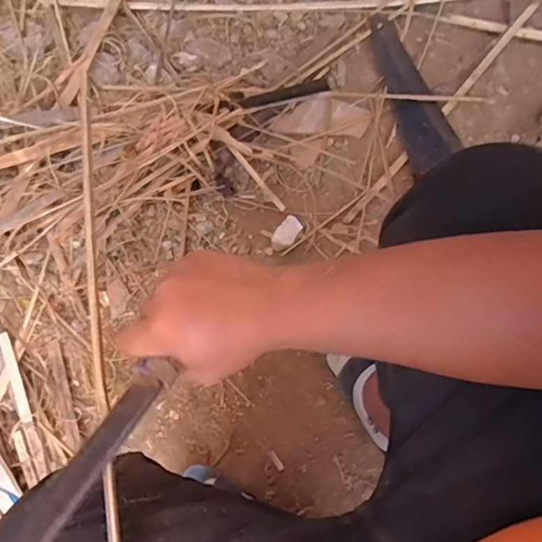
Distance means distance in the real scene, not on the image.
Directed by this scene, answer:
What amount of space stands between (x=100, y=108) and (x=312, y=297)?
733mm

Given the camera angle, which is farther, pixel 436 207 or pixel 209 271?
pixel 436 207

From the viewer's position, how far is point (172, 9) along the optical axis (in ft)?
3.049

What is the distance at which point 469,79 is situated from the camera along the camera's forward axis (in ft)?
2.952

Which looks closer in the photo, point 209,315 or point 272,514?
point 209,315

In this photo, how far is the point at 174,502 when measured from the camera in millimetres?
379

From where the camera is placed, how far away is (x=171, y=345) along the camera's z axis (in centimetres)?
33.5

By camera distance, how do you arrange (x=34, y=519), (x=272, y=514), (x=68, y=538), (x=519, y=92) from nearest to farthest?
1. (x=34, y=519)
2. (x=68, y=538)
3. (x=272, y=514)
4. (x=519, y=92)

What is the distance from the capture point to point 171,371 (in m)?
0.344

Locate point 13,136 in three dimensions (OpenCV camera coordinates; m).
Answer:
(-0.463, -0.242, 0.858)

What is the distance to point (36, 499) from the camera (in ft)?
0.994

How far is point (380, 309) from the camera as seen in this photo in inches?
12.11

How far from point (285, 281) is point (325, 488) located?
48.5cm

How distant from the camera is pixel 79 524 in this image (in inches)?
13.77

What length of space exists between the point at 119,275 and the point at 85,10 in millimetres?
539

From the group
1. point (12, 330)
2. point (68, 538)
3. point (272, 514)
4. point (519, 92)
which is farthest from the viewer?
point (519, 92)

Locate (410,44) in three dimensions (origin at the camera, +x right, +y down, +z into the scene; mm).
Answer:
(273, -444, 936)

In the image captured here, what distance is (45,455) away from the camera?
71.2 centimetres

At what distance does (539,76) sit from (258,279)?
0.822m

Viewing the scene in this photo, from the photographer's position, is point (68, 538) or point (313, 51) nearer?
point (68, 538)

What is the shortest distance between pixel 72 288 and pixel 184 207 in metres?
0.230

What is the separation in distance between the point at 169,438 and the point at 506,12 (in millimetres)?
1012

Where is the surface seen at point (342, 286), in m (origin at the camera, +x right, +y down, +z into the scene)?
(0.047, 0.010, 0.315)
